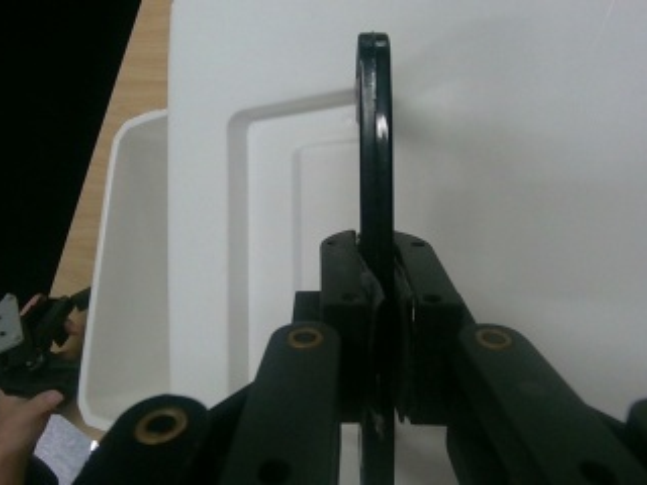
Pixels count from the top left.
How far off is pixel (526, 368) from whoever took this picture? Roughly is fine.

~6 centimetres

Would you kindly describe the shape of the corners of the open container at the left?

The container's corners are rounded.

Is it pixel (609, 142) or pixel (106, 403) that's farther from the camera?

Pixel (106, 403)

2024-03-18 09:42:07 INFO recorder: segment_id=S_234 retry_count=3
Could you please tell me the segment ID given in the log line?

S_234

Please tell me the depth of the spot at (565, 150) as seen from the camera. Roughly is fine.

~14 centimetres

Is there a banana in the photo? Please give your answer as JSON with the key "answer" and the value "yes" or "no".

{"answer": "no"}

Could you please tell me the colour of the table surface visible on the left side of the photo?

The table surface is light brown.

